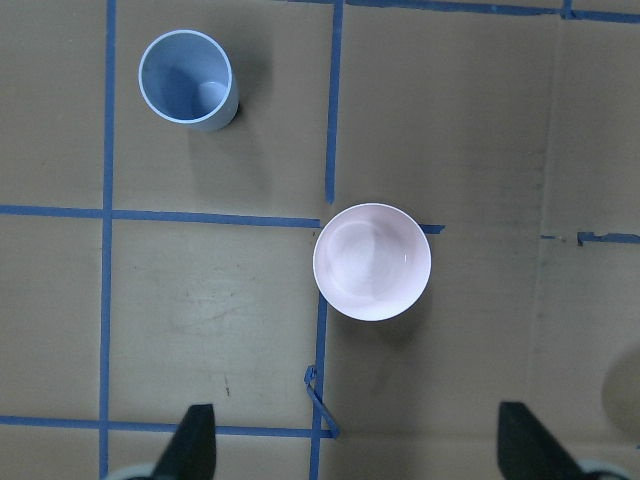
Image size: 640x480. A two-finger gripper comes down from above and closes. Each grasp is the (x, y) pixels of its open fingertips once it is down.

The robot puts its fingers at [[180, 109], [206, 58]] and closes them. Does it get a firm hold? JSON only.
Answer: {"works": false, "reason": "misses"}

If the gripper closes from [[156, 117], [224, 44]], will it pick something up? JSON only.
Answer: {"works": true}

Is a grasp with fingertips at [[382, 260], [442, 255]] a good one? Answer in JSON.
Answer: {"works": true}

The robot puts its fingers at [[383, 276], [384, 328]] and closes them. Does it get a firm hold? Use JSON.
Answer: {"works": true}

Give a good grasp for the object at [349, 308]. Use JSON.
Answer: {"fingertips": [[384, 244], [416, 213]]}

